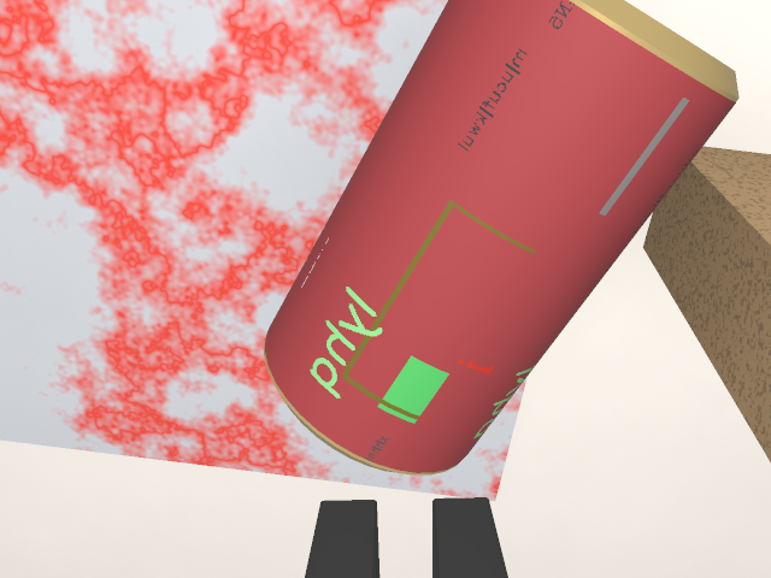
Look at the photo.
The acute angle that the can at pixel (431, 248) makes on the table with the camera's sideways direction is 62 deg.
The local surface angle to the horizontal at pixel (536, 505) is 0 deg.
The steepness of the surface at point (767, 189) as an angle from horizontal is 90 deg.
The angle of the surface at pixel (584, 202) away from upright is 77 deg.
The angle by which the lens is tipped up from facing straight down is 28 deg.
